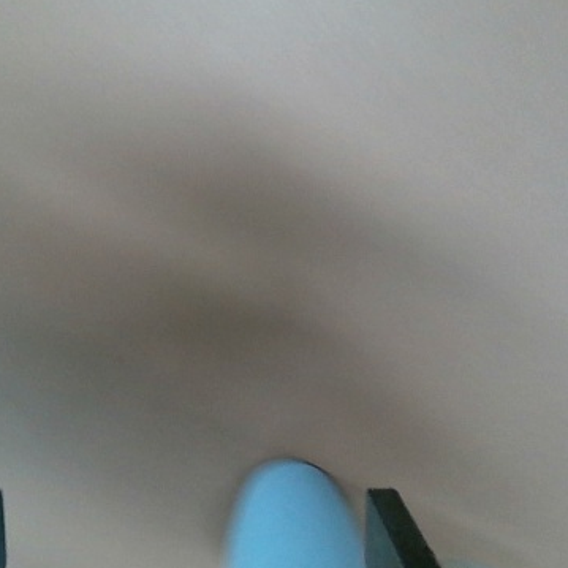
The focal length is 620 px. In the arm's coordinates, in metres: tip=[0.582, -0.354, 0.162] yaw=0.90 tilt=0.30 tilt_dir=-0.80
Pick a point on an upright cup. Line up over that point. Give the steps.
Upright cup: pixel (291, 551)
Going straight down, the gripper lands at: (216, 267)
Gap right in the picture ≈ 0.035 m
Gap up in the picture ≈ -0.099 m
Picture right, in the arm's axes = (cos(yaw), sin(yaw)) = (cos(0.90), sin(0.90)) = (0.622, 0.783)
Picture up, in the arm's axes = (-sin(yaw), cos(yaw)) = (-0.783, 0.622)
Move = gap right × picture right + gap up × picture up = 0.035 × (0.622, 0.783) + (-0.099) × (-0.783, 0.622) = (0.099, -0.034) m
Target = tip + move = (0.582, -0.354) + (0.099, -0.034) = (0.681, -0.388) m
Length of the move = √(0.099² + (-0.034)²) = 0.105 m
Lined up before moving (within 0.02 m)? 0.105 ≥ 0.02, so no
